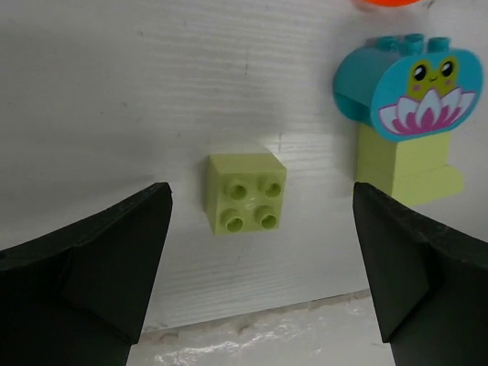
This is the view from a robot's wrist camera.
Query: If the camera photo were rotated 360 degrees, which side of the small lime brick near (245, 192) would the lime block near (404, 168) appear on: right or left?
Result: right
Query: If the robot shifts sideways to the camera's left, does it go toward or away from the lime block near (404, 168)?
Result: away from
